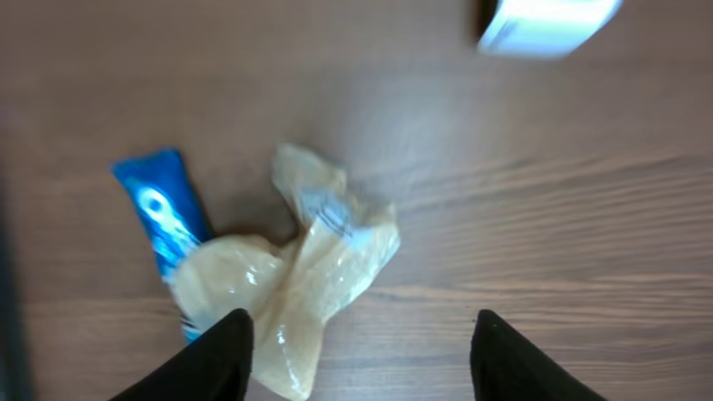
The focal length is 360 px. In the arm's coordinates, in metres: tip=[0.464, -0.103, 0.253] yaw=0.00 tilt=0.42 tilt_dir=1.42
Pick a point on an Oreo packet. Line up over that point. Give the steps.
Oreo packet: pixel (152, 176)
Where the gripper would land: (339, 232)
Error right in the picture ≈ -0.159 m
Error up in the picture ≈ 0.043 m
Picture right, in the arm's axes = (cos(yaw), sin(yaw)) = (cos(0.00), sin(0.00)) = (1.000, 0.000)
Picture up, in the arm's axes = (-sin(yaw), cos(yaw)) = (0.000, 1.000)
Move = error right × picture right + error up × picture up = -0.159 × (1.000, 0.000) + 0.043 × (0.000, 1.000) = (-0.159, 0.043) m
Goal = tip + move = (0.464, -0.103) + (-0.159, 0.043) = (0.305, -0.060) m
Length of the move = √((-0.159)² + 0.043²) = 0.165 m
Lined up to begin with (within 0.02 m)? 0.165 ≥ 0.02, so no
